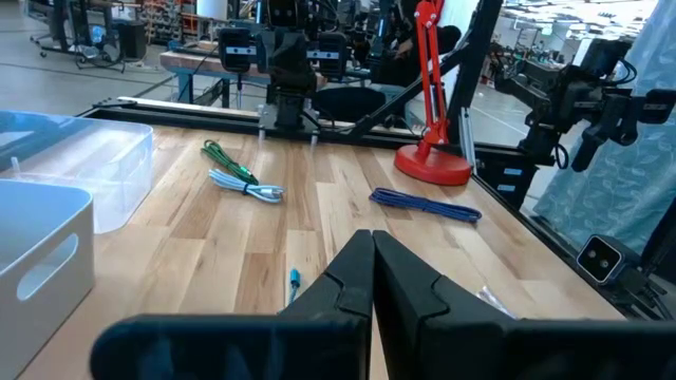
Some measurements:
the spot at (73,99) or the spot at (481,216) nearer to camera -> The spot at (481,216).
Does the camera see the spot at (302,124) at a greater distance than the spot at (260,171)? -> Yes.
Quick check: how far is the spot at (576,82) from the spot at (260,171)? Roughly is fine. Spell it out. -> Six hundred sixty-four millimetres.
